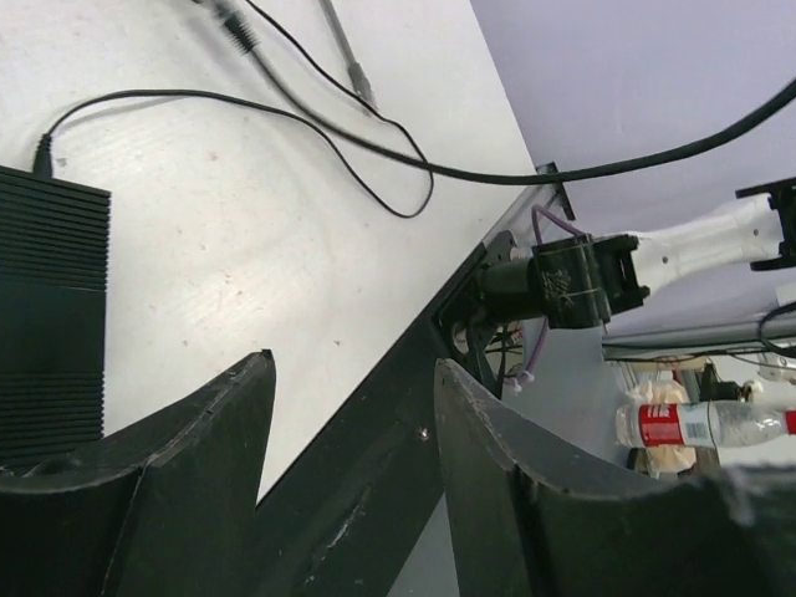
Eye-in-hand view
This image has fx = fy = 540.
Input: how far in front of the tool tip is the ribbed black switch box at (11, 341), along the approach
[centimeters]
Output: 4.6 centimeters more.
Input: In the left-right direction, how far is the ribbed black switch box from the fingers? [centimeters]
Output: Roughly 14.5 centimeters to the left.
